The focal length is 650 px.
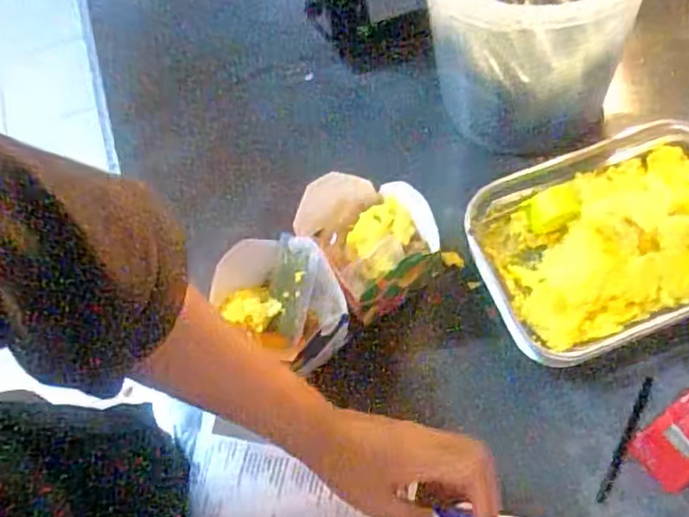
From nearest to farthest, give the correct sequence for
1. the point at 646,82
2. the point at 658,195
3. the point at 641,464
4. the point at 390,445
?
the point at 390,445 → the point at 641,464 → the point at 658,195 → the point at 646,82

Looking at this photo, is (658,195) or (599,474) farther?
(658,195)

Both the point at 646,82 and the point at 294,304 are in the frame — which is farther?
the point at 646,82

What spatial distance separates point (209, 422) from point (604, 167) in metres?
0.492

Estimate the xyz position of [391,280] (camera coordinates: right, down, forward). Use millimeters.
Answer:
(47, 22, 623)

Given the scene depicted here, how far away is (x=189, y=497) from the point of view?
0.576m

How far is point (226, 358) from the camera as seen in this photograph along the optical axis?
0.485m

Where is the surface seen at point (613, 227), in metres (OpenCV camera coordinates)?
(0.272, -0.030, 0.629)

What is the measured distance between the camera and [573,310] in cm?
63.2

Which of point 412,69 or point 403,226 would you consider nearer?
point 403,226

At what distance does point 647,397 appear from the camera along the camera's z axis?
0.600 metres

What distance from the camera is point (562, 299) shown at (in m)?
0.639

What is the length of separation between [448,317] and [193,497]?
309 millimetres

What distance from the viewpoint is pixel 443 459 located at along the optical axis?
1.619ft

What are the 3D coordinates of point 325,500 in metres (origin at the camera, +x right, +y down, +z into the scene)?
(-0.016, 0.215, 0.561)

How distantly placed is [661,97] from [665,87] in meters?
0.014

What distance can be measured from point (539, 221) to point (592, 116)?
0.168 m

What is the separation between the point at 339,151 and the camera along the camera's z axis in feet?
3.012

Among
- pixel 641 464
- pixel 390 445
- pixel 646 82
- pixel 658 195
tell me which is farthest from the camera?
pixel 646 82

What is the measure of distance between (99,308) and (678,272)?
520mm

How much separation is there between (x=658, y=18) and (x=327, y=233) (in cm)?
52.9

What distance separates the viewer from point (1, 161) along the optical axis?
375mm

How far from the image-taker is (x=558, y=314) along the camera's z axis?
2.084ft
